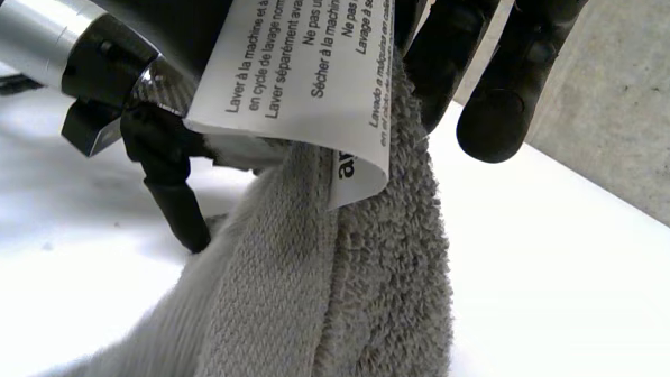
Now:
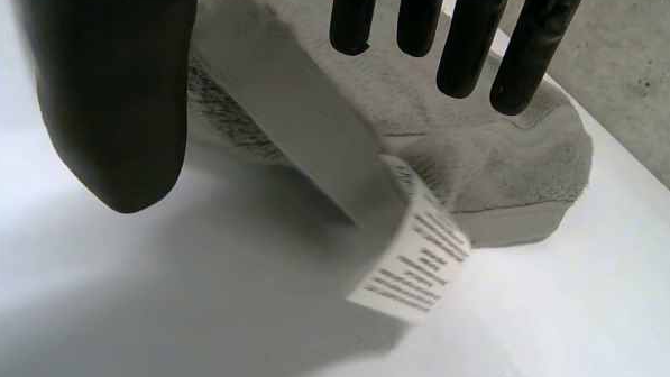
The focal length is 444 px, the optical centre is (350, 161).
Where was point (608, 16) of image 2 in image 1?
[616, 116]
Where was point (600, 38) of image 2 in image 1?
[616, 136]
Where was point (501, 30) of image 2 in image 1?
[527, 144]
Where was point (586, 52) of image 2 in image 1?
[607, 149]
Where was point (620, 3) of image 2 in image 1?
[622, 104]
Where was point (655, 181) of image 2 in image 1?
out of view
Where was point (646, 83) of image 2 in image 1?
out of view
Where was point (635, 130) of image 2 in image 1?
out of view
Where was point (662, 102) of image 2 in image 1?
out of view
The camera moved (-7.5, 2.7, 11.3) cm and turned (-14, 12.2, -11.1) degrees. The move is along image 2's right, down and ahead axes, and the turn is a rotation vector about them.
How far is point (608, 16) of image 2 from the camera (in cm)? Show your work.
Match in image 1: (616, 116)
Lens distortion: small
Corrected for the turn = (616, 116) rotated by (14, -12.2, 11.1) degrees = (522, 54)
Parallax in x = 522 - 608 = -86 px
Pixels from centre = 522 - 350 = 172 px
Depth = (focal length * move right - pixels from centre * move ahead) / parallax = (444 * (-7.5) - 172 * 11.3) / (-86) = (-3330 - 1943.6) / (-86) = -5273.6 / (-86) = 61.3 cm
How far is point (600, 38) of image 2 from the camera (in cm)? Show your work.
Match in image 1: (616, 136)
Lens distortion: small
Corrected for the turn = (616, 136) rotated by (14, -12.2, 11.1) degrees = (516, 72)
Parallax in x = 516 - 600 = -84 px
Pixels from centre = 516 - 350 = 166 px
Depth = (focal length * move right - pixels from centre * move ahead) / parallax = (444 * (-7.5) - 166 * 11.3) / (-84) = (-3330 - 1875.8) / (-84) = -5205.8 / (-84) = 62.0 cm
